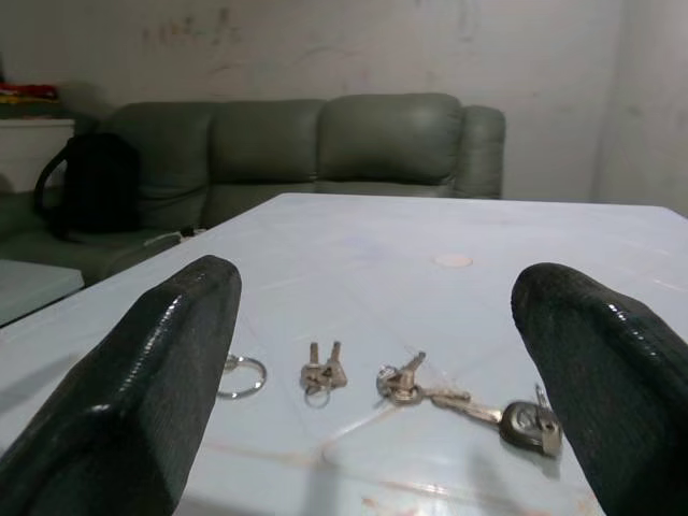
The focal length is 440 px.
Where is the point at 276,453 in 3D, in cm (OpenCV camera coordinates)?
(-3.9, 12.2, 26.3)

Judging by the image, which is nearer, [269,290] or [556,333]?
[556,333]

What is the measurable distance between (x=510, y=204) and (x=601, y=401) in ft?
2.932

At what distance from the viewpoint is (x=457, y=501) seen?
0.752ft

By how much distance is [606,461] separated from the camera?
71mm

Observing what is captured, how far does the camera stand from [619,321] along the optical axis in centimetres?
7.0

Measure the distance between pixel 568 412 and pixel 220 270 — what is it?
7.4 cm

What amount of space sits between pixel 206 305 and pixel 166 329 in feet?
0.045

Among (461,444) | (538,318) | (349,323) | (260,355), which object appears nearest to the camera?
(538,318)

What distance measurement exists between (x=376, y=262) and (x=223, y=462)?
35.3 cm

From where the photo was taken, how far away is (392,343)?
376 mm

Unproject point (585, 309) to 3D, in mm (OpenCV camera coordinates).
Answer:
(43, 10, 76)

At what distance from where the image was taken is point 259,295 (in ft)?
1.562

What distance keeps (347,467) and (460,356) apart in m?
0.145

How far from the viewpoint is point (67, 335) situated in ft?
1.294

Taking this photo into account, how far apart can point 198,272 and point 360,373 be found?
0.267 meters

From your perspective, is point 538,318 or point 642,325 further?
point 538,318

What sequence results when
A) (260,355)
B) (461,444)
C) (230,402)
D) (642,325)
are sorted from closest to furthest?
(642,325), (461,444), (230,402), (260,355)

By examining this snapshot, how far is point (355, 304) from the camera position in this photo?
0.452 m

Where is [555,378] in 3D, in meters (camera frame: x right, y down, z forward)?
(0.042, 0.025, 0.085)

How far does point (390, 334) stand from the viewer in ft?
1.283

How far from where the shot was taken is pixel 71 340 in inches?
15.20
